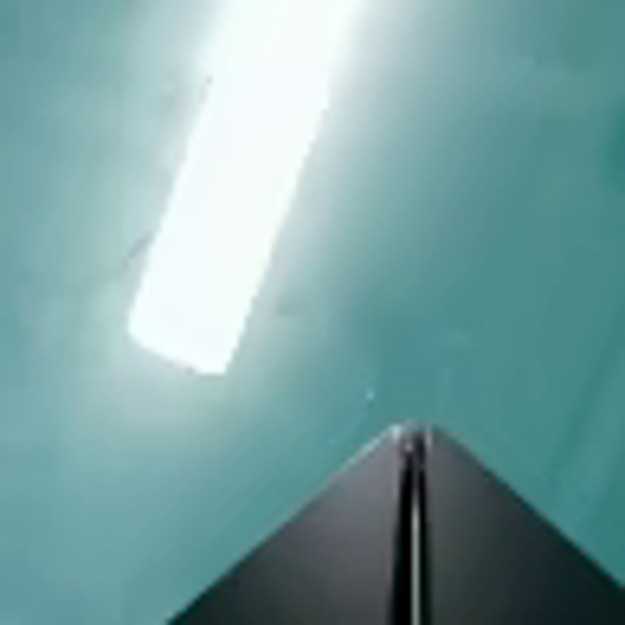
Q: i need the depth for the point at <241, 306>
Give it in m. Answer in a sentence.
A: The camera is 0.395 metres from the point at <241, 306>.
Q: How far back from the lens is the point at <9, 22> in m? Tell me briefly.
A: Maybe 0.396 metres.
Q: Are the camera and the point at <86, 383> more than 0.2 metres apart? (yes/no)
A: Yes
Q: what's the gap in depth from the point at <473, 486> to the point at <344, 16>
Give it in m. Answer in a sentence.
A: I'd say 0.224 metres.
Q: Could you check if the point at <312, 260> is closer to the camera than 0.75 metres? (yes/no)
A: Yes
Q: Give me the depth of the point at <512, 318>. Give it in m. Tell me briefly.
A: About 0.375 metres.
